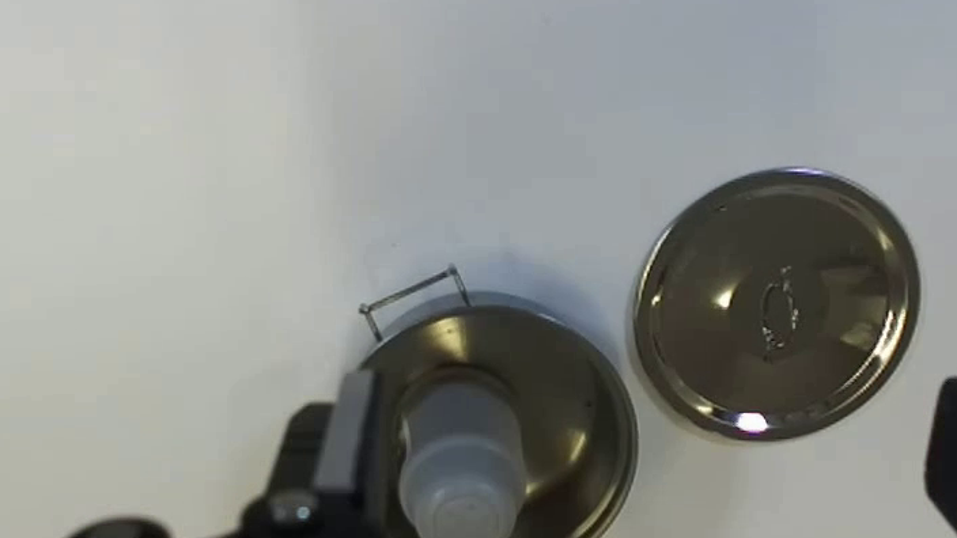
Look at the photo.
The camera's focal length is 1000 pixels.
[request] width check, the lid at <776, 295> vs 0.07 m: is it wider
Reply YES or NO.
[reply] YES
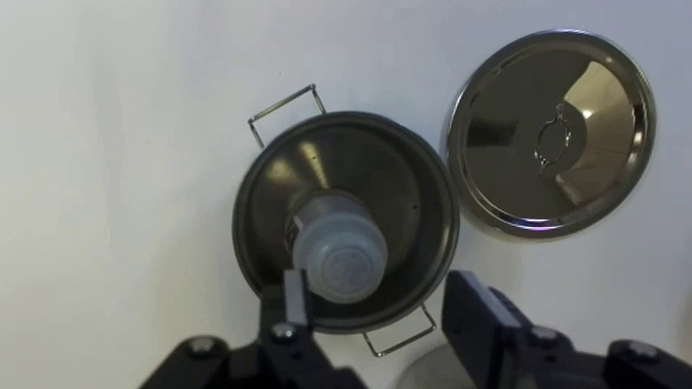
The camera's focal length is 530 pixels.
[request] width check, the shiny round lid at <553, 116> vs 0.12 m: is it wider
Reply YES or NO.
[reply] NO
